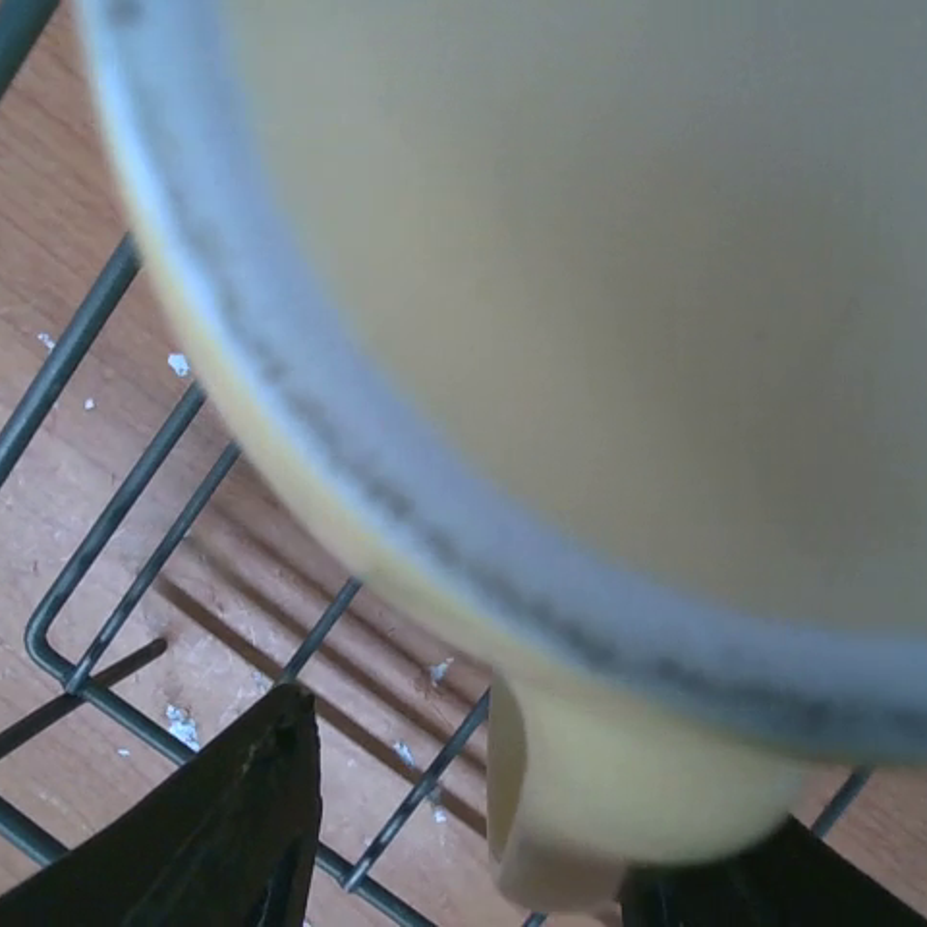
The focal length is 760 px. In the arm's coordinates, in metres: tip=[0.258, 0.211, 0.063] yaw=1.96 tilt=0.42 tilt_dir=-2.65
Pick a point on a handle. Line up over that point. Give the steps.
Handle: pixel (617, 831)
Where the gripper would land: (487, 607)
Gap right in the picture ≈ 0.014 m
Gap up in the picture ≈ 0.001 m
Picture right, in the arm's axes = (cos(yaw), sin(yaw)) = (cos(1.96), sin(1.96)) = (-0.379, 0.925)
Picture up, in the arm's axes = (-sin(yaw), cos(yaw)) = (-0.925, -0.379)
Move = gap right · picture right + gap up · picture up = 0.014 · (-0.379, 0.925) + 0.001 · (-0.925, -0.379) = (-0.006, 0.013) m
Target = tip + move = (0.258, 0.211) + (-0.006, 0.013) = (0.252, 0.224) m
Distance to move = √((-0.006)² + 0.013²) = 0.014 m
Lined up already (within 0.02 m)? 0.014 < 0.02, so yes
